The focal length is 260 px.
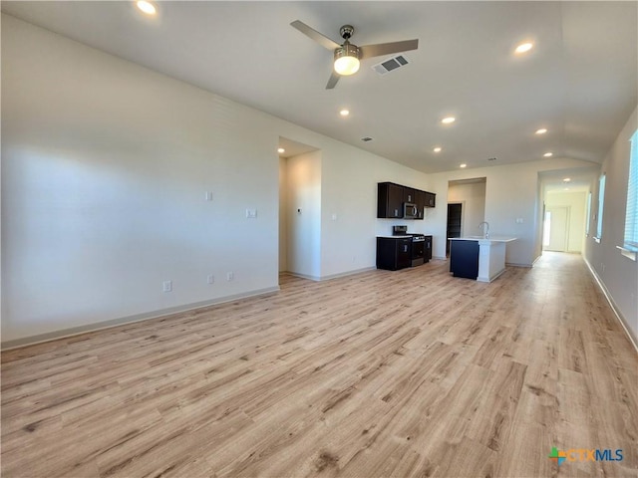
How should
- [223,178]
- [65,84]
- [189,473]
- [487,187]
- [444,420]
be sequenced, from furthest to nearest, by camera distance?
[487,187], [223,178], [65,84], [444,420], [189,473]

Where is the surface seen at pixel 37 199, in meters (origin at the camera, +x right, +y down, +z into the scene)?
(-2.62, -0.37, 2.42)

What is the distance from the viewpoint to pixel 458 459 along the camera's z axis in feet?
4.21

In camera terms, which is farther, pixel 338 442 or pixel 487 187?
pixel 487 187

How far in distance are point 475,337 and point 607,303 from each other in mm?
2944

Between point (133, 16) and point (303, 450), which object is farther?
point (133, 16)

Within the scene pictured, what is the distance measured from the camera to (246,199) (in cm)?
400

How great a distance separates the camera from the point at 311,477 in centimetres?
118

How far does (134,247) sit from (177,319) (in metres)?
0.97

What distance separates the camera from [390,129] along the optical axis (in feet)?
15.7

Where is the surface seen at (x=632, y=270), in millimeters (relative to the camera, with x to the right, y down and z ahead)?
(3388, 339, 2818)

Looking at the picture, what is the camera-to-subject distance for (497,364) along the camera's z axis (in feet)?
7.07

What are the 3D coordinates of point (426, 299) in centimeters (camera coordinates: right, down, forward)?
(165, 93, 402)

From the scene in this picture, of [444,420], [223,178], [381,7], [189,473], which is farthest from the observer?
[223,178]

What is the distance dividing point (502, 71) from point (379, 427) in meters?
3.58

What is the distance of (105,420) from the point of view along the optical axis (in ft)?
5.04

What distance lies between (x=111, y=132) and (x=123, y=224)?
38.6 inches

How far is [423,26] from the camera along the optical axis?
2.23 m

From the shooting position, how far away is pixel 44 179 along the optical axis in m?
2.45

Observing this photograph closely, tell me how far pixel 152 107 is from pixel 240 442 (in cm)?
349

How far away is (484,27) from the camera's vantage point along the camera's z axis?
86.7 inches

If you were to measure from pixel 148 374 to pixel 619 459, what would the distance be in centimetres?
289

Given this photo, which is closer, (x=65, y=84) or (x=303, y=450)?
(x=303, y=450)
